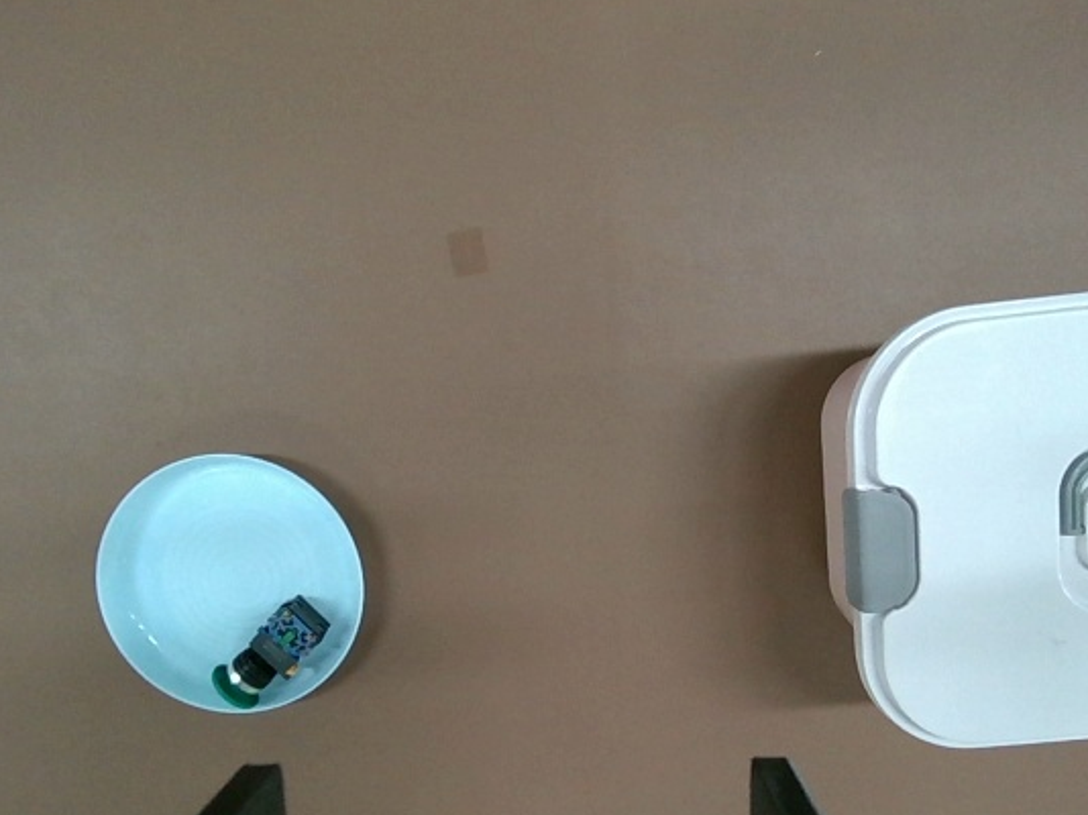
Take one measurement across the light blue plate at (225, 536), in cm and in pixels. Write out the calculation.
Actual size: about 18.6 cm
Edges: (96, 583), (361, 583)
Apparent size = 361 - 96 = 265 px
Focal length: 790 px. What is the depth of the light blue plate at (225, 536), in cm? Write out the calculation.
Depth = focal length * actual size / apparent size = 790 * 18.6 / 265 = 55.4 cm
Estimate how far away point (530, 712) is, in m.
0.578
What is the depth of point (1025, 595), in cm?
40.6
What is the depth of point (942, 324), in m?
0.389
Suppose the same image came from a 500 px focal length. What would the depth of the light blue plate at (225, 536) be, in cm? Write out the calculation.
Depth = focal length * actual size / apparent size = 500 * 18.6 / 265 = 35.1 cm
